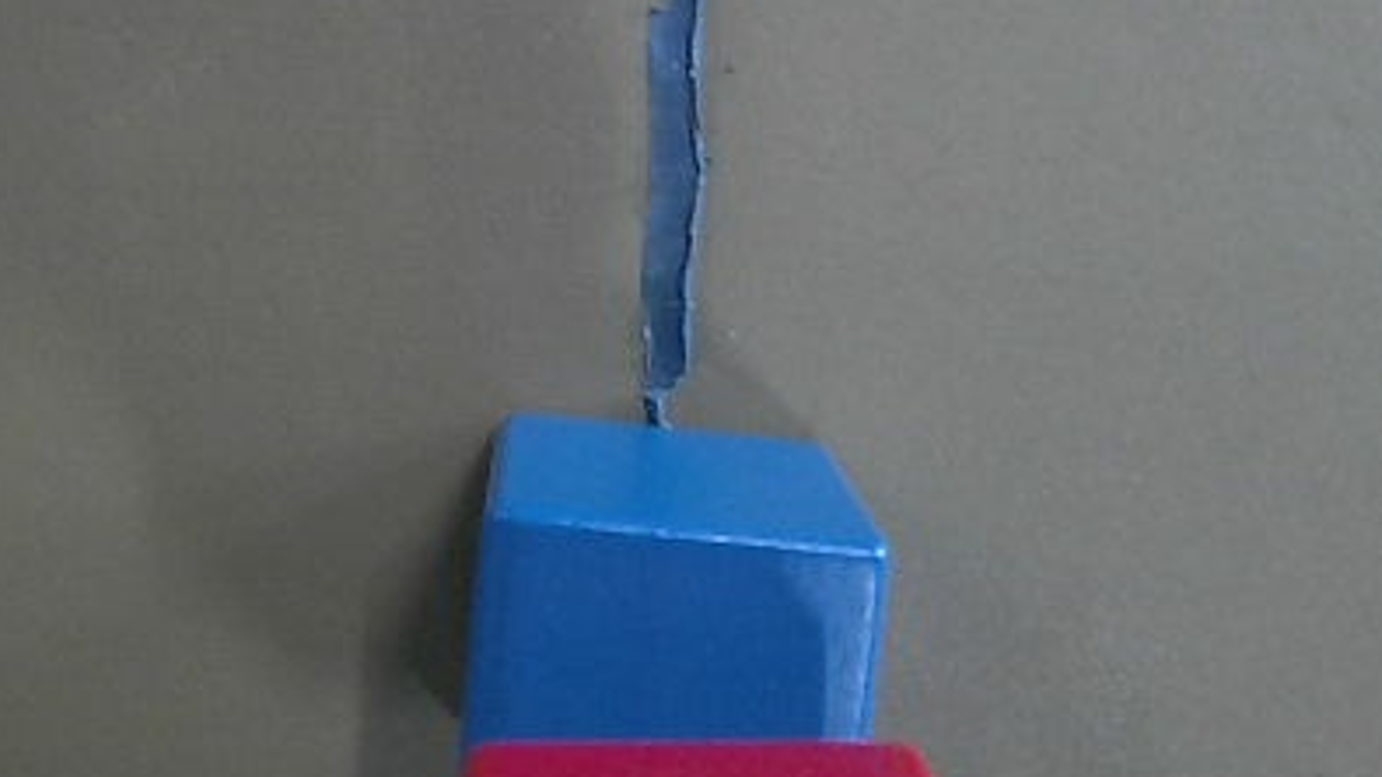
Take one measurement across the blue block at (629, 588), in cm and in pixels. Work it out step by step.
Real size: about 5.0 cm
Opposite edges: (475, 578), (884, 607)
Apparent size = sqrt((884 - 475)^2 + (607 - 578)^2) = 410 px
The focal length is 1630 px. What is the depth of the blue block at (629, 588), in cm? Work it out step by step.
Distance from the camera = focal length * real size / apparent size = 1630 * 5.0 / 410 = 19.9 cm
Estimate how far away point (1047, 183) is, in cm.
24.8
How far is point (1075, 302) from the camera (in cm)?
24.9
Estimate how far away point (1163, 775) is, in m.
0.256
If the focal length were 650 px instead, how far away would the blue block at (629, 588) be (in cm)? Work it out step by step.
Distance from the camera = focal length * real size / apparent size = 650 * 5.0 / 410 = 7.9 cm
